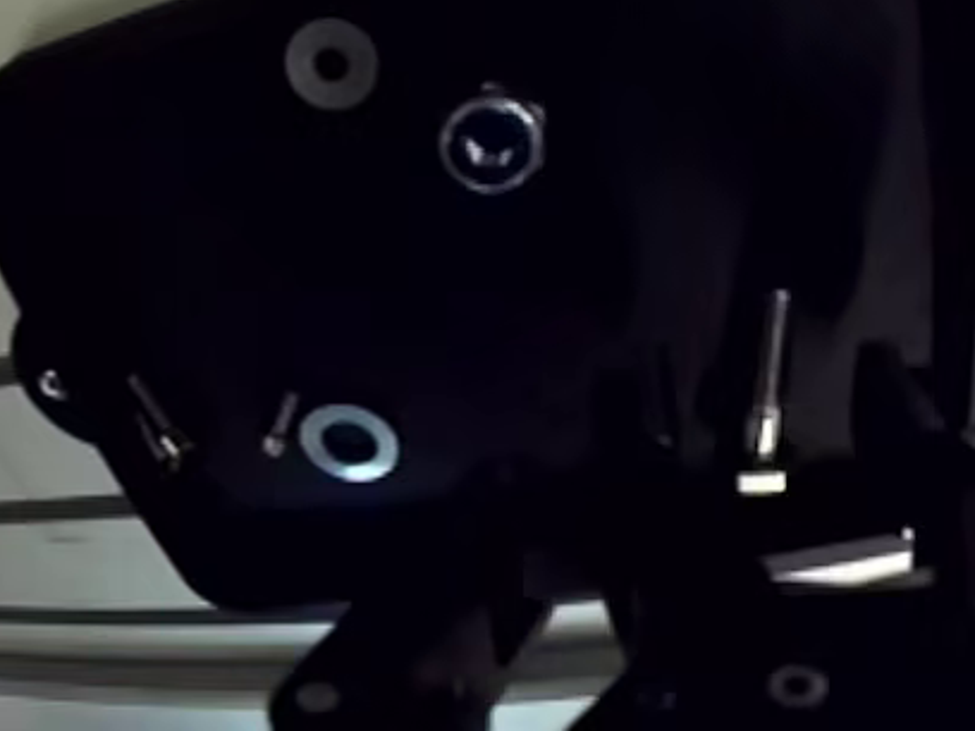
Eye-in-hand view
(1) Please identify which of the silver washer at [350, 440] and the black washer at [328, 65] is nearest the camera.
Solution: The black washer.
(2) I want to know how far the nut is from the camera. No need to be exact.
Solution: 6 inches.
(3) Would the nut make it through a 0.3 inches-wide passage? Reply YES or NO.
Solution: NO.
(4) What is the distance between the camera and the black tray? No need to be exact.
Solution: 6 inches.
